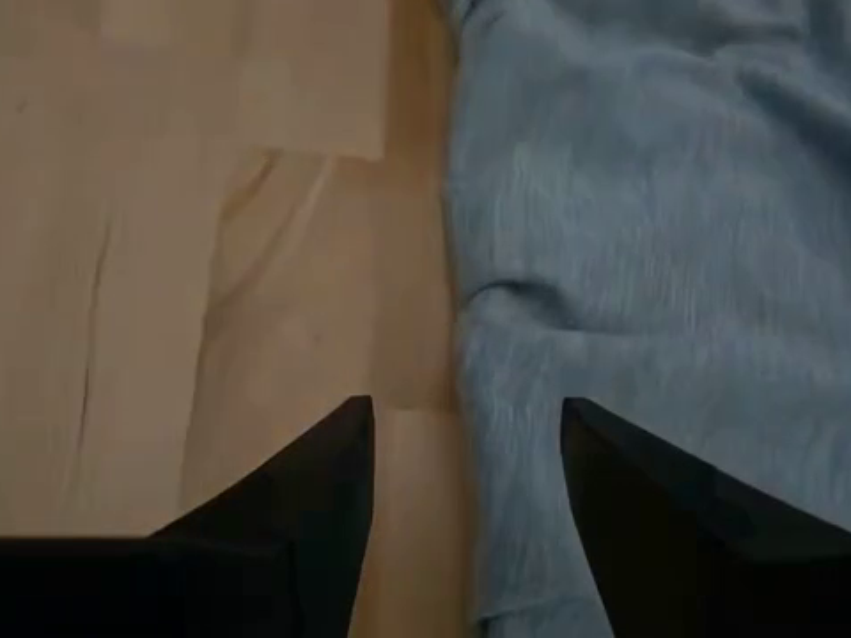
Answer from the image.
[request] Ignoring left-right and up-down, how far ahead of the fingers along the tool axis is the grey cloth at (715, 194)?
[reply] That'd be 0.110 meters.
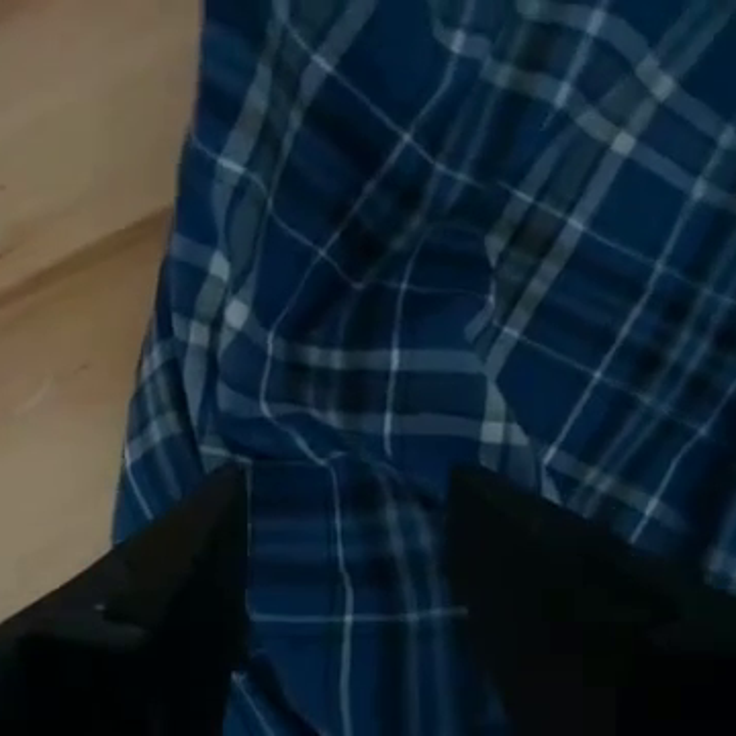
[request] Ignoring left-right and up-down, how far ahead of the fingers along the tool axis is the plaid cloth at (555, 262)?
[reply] That'd be 0.107 meters.
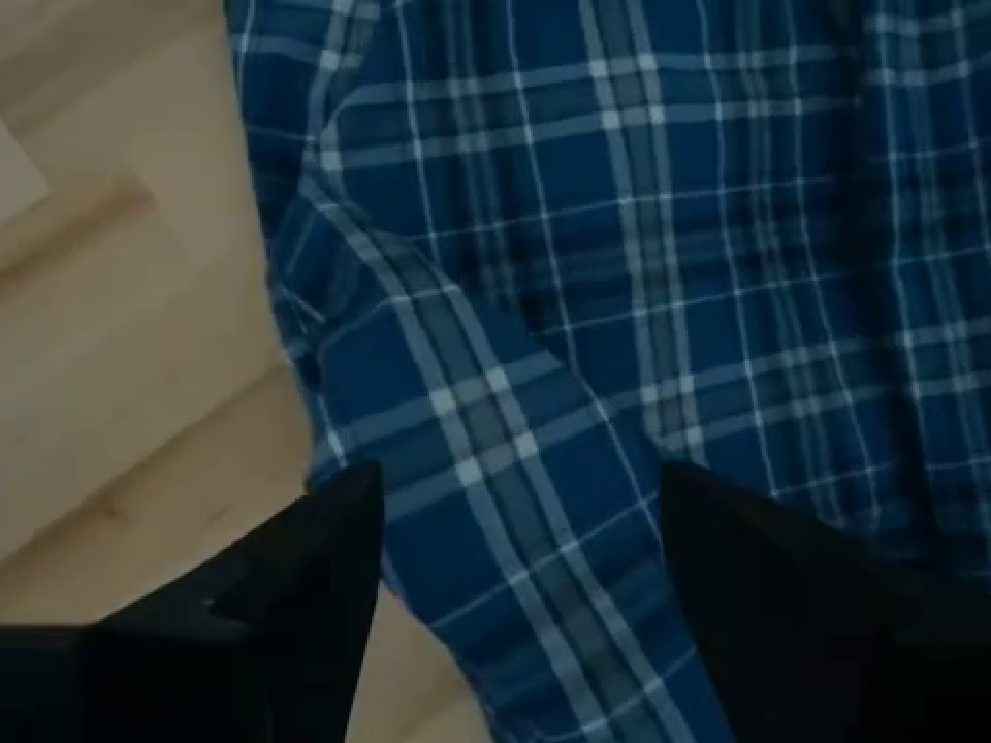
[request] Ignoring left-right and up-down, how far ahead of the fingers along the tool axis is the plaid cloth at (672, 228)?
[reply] That'd be 0.118 meters.
